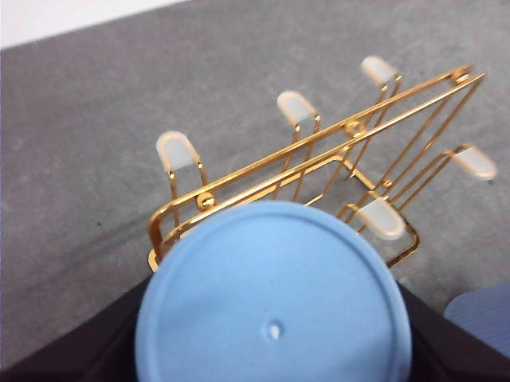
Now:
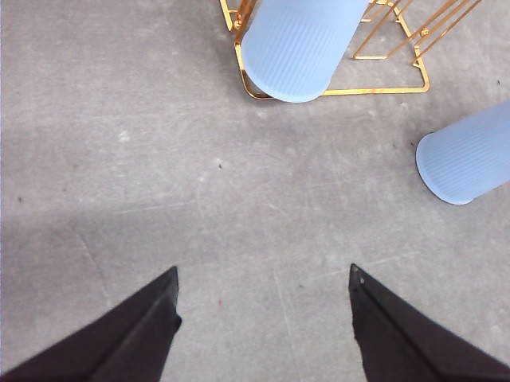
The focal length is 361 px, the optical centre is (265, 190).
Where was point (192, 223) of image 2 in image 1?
out of view
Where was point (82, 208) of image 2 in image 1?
out of view
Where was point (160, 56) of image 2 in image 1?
out of view
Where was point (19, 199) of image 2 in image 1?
out of view
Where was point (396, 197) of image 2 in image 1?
out of view
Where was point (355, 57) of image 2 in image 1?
hidden
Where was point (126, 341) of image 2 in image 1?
on the gripper
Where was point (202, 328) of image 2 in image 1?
out of view
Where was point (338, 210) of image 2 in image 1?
out of view
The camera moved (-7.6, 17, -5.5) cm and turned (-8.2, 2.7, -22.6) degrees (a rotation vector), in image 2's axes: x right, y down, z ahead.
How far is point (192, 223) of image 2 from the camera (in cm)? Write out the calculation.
Same point in image 1: out of view, so can't triangulate
Depth by eye ≈ 28.9 cm
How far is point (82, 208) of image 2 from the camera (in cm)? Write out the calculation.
Same point in image 1: out of view, so can't triangulate
Depth by eye ≈ 26.6 cm
